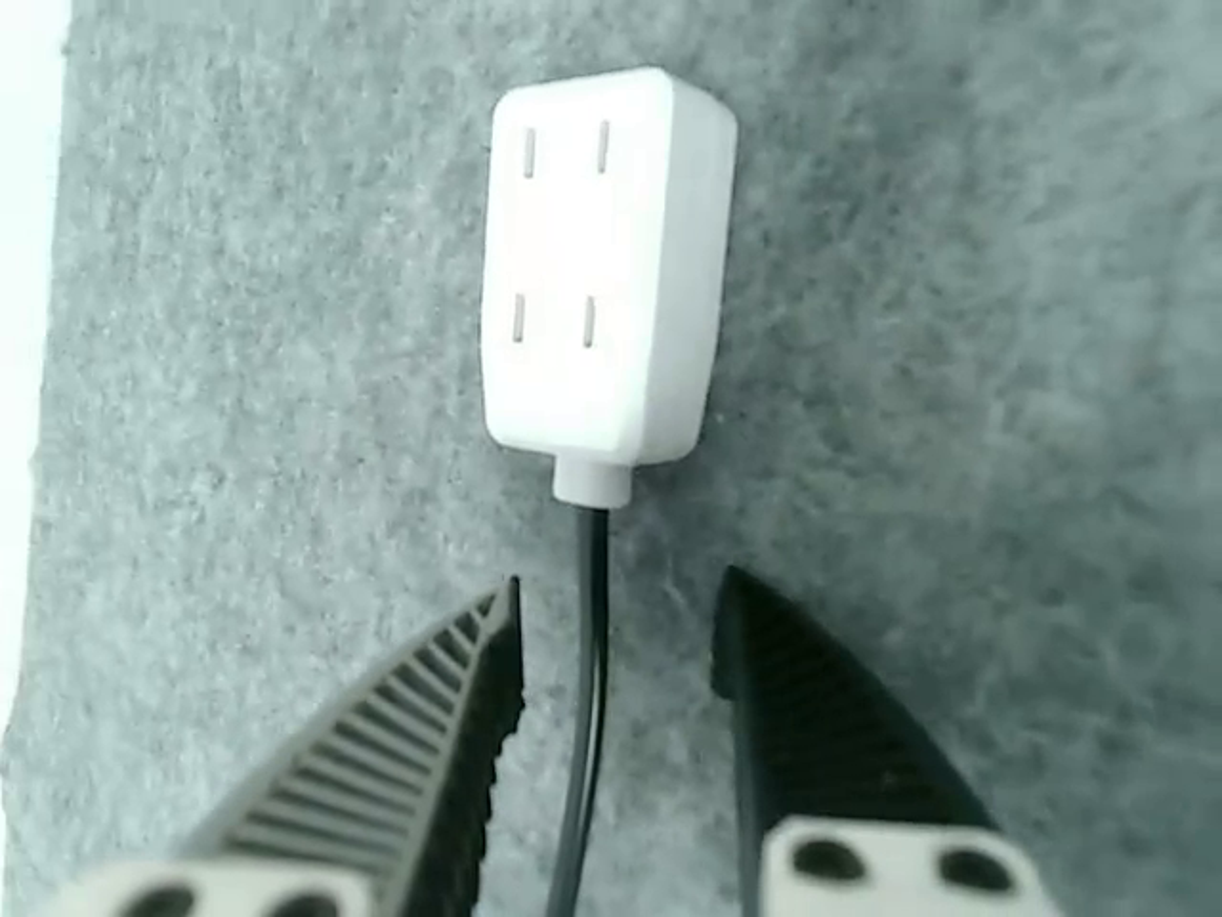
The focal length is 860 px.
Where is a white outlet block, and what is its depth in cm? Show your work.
Position in the image: (606, 270)
Edges: (587, 507), (618, 72)
Span in pixels = √((618 - 587)² + (507 - 72)²) = 436 px
Actual span ≈ 6.0 cm
Distance = focal length · actual span / span in pixels = 860 · 6.0 / 436 = 11.8 cm
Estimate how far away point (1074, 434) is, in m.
0.104
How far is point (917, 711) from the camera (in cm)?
11.7
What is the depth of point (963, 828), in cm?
8.0
